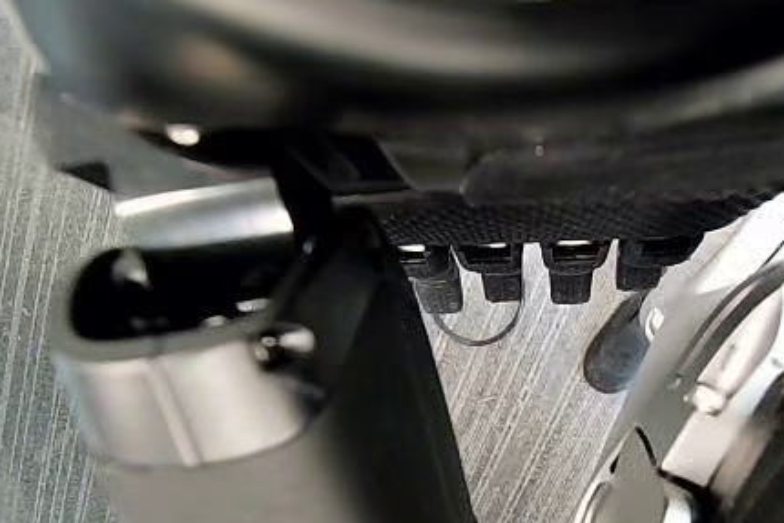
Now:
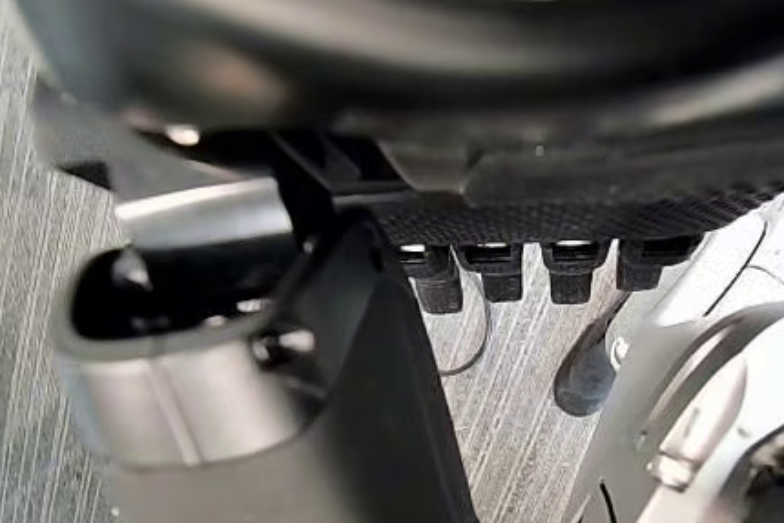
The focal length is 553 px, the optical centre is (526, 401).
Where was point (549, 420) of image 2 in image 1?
[577, 395]
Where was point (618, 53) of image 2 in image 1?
on the gripper
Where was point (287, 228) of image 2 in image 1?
on the gripper
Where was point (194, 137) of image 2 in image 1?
on the gripper
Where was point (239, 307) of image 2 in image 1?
on the gripper
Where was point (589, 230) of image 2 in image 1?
on the gripper
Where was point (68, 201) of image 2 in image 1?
hidden
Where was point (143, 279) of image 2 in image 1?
on the gripper
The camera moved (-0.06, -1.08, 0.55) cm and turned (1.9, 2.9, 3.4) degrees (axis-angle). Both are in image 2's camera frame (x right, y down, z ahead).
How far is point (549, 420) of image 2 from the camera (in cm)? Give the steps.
Same point in image 1: (577, 395)
Lens distortion: small
Without the rotation = (577, 395) rotated by (-1.9, -2.9, -3.4) degrees = (549, 411)
Shift in y = 411 − 420 = -9 px, too small to triangulate
Depth by eye ≈ 65.6 cm
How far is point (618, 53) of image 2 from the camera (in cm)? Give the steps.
Same point in image 1: it moves with the camera, so can't triangulate
Depth by eye ≈ 4.1 cm
